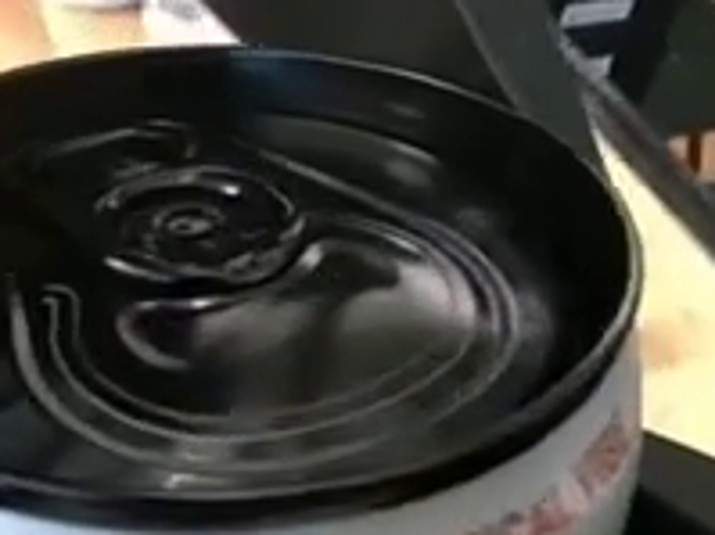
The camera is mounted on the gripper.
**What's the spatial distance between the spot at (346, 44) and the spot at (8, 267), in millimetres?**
About 41 mm.

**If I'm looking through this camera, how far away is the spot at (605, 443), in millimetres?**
Depth: 73 mm.

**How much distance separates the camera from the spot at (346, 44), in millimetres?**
I'd say 105 mm.

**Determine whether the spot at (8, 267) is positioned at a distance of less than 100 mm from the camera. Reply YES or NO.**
YES

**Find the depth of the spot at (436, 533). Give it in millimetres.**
Looks like 65 mm.

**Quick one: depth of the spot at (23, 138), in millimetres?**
Its depth is about 85 mm.

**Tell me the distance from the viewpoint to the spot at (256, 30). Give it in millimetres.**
It's about 119 mm away.

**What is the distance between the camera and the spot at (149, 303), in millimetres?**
It's roughly 74 mm from the lens.

